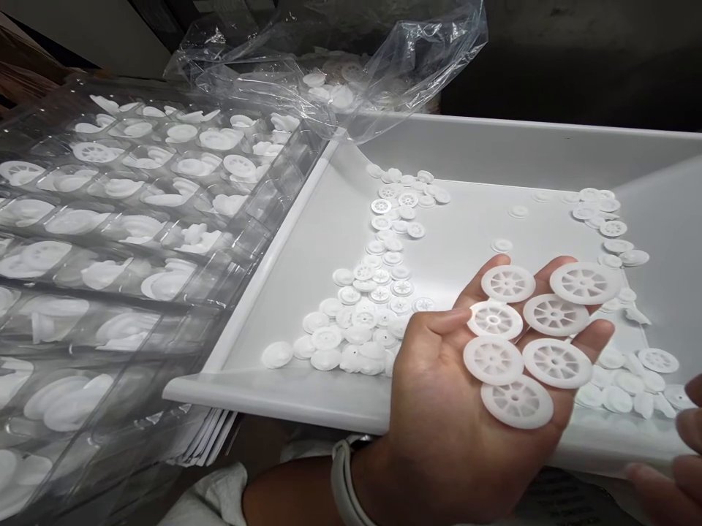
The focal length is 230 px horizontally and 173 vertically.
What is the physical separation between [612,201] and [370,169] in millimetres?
351

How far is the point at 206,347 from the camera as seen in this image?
185 mm

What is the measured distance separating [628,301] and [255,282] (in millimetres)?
397

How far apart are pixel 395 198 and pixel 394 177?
0.153 ft

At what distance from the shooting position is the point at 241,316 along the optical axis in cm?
19.6

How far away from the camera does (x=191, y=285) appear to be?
0.184m

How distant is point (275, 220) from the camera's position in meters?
0.241

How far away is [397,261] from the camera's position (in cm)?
28.2

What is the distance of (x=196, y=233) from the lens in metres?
0.209

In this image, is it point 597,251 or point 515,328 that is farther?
point 597,251

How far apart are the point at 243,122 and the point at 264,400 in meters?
0.351

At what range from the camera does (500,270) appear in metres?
0.124

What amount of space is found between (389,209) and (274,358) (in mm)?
261

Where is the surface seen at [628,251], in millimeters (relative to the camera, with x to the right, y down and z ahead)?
(343, -19, 246)

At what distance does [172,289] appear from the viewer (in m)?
0.187

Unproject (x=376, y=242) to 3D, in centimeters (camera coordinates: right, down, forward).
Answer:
(3.4, -3.5, 29.2)

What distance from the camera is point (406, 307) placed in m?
0.250

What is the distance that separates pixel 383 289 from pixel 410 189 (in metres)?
0.203

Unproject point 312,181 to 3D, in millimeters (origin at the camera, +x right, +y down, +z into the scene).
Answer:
(-40, -119, 265)
